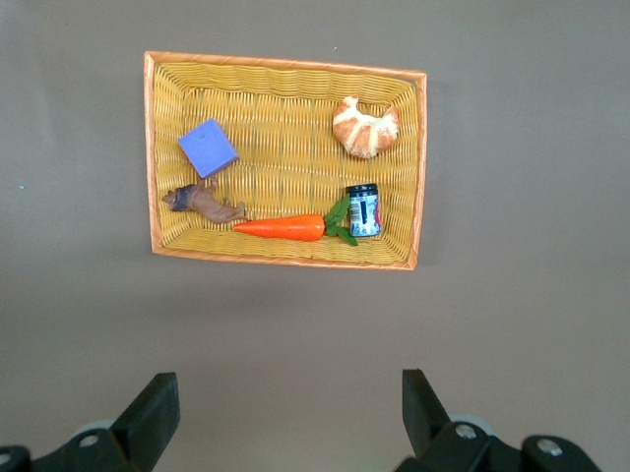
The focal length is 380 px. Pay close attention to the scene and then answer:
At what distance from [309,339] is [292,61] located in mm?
437

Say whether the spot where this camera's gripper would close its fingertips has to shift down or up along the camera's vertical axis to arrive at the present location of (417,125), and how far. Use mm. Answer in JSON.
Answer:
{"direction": "up", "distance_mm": 222}

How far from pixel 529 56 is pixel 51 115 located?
754 mm

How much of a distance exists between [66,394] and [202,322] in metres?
0.274

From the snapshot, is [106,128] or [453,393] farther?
[453,393]

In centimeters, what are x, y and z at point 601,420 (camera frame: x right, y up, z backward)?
(51.4, -33.0, -68.1)

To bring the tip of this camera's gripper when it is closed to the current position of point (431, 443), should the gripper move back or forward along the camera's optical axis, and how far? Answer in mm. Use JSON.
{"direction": "back", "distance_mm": 62}

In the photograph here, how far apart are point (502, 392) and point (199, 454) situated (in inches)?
21.69

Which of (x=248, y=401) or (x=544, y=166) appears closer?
(x=544, y=166)

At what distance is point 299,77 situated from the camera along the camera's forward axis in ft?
1.784

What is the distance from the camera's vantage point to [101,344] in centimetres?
64.3

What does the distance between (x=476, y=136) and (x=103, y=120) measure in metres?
0.592

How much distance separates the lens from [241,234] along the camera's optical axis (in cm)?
60.3

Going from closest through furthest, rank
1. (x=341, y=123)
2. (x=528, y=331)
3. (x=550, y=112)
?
(x=341, y=123) → (x=550, y=112) → (x=528, y=331)

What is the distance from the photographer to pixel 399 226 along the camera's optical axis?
601 millimetres

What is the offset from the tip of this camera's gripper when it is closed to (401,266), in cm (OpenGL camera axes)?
(13.8, 1.5, -41.3)

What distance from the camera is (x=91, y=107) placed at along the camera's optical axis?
0.591 metres

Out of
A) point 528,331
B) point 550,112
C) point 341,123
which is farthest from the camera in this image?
point 528,331

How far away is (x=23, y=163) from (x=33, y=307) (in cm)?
23.7

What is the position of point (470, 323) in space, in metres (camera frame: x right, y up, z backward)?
(0.262, -0.147, -0.651)

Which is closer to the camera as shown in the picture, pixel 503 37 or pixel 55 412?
pixel 503 37

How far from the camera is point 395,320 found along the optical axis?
0.648 metres

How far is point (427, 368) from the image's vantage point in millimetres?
661

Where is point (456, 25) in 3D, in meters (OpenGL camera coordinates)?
(0.215, 0.329, -0.583)

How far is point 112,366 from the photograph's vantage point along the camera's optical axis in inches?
25.54

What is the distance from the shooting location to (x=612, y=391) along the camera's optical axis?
0.674 meters

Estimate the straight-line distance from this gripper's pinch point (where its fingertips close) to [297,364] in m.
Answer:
0.517
